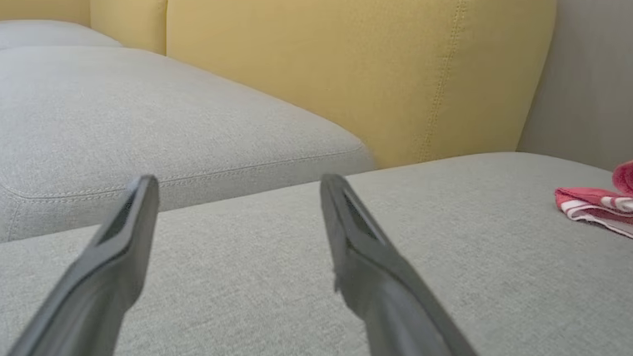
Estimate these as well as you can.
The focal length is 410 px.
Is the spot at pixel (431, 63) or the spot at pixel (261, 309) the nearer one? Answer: the spot at pixel (261, 309)
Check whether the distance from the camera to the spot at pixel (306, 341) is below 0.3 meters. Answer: yes
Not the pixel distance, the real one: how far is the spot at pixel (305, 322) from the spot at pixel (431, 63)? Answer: 0.537 meters
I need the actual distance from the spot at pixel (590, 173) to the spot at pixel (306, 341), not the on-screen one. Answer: 0.485 meters
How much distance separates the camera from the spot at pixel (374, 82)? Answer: 0.714 meters
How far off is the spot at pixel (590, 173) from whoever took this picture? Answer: 0.539 meters
